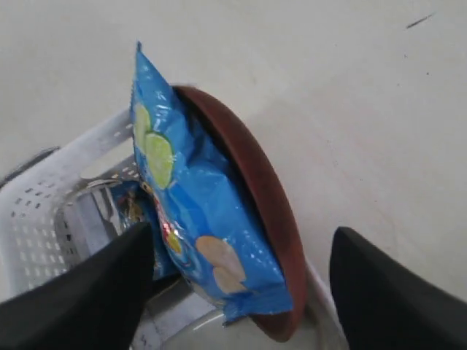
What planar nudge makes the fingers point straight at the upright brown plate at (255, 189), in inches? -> 0.3 in right and 0.6 in up.
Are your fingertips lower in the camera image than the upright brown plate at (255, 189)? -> Yes.
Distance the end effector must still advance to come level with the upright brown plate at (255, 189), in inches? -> 0.9 in.
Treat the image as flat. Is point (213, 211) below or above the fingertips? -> Above.
